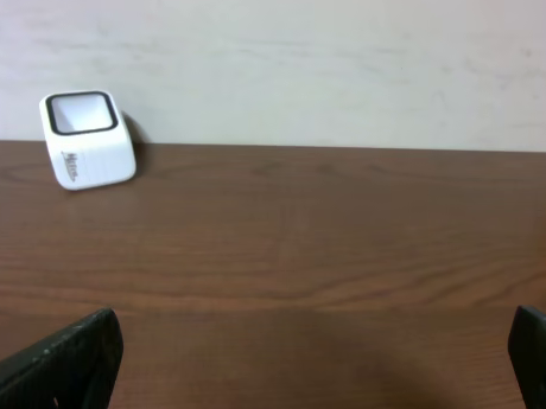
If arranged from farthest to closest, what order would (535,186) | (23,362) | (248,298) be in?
(535,186) > (248,298) > (23,362)

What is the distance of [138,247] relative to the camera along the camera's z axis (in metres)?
0.391

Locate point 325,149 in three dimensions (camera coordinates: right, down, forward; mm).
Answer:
(85, -86, 604)

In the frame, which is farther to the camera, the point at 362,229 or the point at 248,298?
the point at 362,229

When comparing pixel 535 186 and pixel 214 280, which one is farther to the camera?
pixel 535 186

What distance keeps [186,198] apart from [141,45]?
0.234 m

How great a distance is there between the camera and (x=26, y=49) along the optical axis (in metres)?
0.545

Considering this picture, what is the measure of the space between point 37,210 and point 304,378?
13.81 inches

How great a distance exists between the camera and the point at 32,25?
20.90 inches

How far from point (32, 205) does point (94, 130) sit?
0.107 metres

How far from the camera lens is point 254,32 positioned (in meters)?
0.532

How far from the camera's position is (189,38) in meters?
0.537

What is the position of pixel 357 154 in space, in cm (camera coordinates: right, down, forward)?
(13.4, -7.8, 59.3)

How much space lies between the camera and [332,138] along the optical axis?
60.9cm

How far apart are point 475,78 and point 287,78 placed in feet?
0.943

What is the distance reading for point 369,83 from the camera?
1.854ft

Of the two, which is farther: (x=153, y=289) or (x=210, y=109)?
(x=210, y=109)

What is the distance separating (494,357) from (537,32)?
0.500 metres

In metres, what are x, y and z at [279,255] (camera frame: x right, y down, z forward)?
(0.007, 0.050, 0.380)

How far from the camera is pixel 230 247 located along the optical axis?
39.1 centimetres

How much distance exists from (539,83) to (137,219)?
24.25 inches

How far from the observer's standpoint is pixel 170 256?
0.378 metres

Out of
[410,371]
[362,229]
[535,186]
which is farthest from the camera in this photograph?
[535,186]
